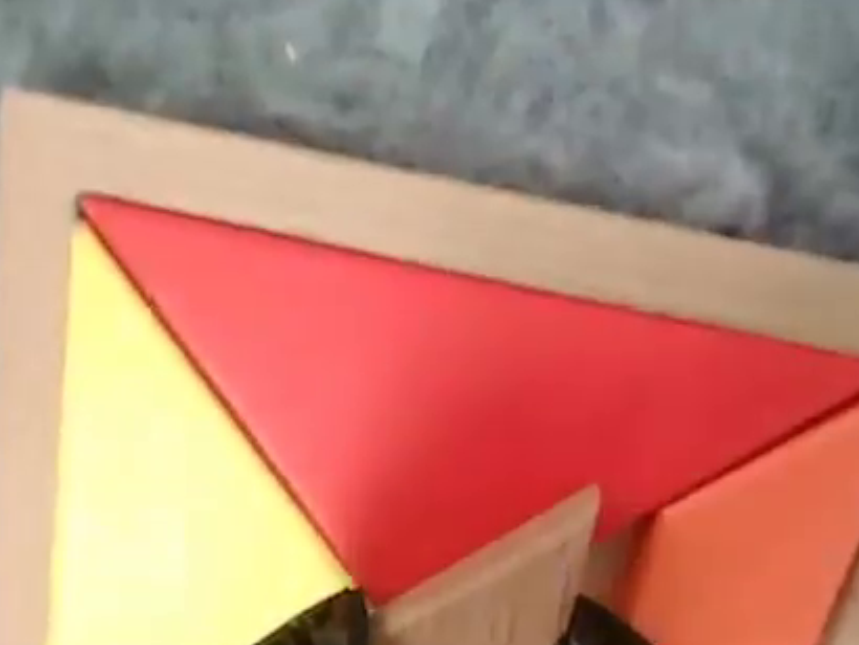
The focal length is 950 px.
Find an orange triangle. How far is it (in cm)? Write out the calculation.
Position in the image: (757, 562)
Edges: (690, 496), (850, 565)
Size in pixels = √((850 - 690)² + (565 - 496)²) = 174 px
Real size ≈ 2.3 cm
Depth = focal length × real size / size in pixels = 950 × 2.3 / 174 = 12.6 cm
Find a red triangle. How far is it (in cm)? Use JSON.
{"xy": [474, 392], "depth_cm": 11.9}
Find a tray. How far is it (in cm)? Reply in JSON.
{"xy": [516, 223], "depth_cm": 11.2}
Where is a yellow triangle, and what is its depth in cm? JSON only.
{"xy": [162, 541], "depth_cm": 12.8}
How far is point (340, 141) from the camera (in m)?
0.119
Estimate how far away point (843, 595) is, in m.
0.126
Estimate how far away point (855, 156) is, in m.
0.115
